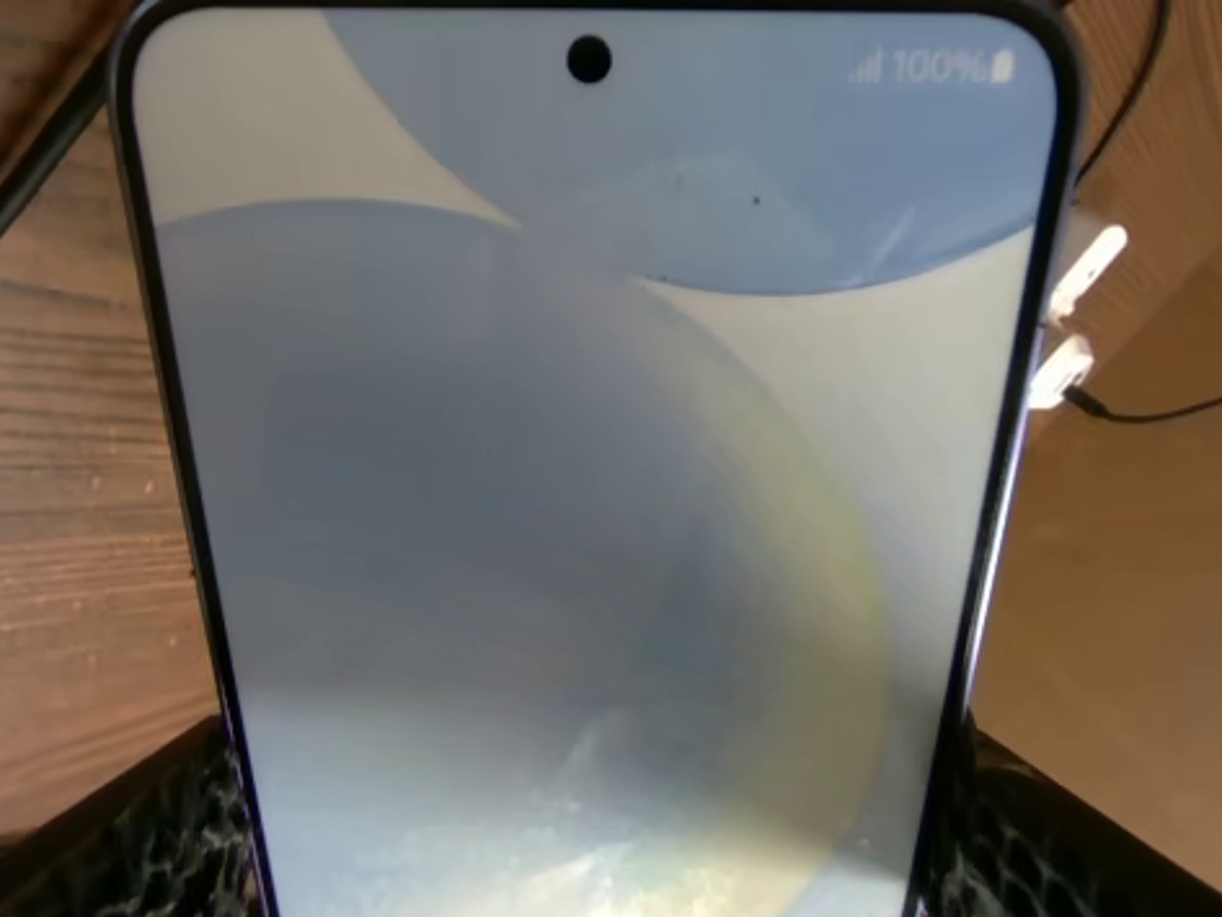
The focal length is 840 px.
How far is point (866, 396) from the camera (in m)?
0.071
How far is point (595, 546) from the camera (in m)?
0.078
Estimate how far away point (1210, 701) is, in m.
0.752
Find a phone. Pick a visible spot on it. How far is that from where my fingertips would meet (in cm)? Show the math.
Where the fingertips would meet: at (598, 764), depth ≈ 9.5 cm
Phone: at (595, 262), depth ≈ 6.9 cm
Forward = object depth - fingertip depth = 6.9 - 9.5 = -2.6 cm
Right of the fingertips ≈ 0.0 cm
Down from the fingertips ≈ -5.0 cm
Total distance = √(forward² + right² + down²) = √((-2.6)² + 0.0² + (-5.0)²) = 5.6 cm
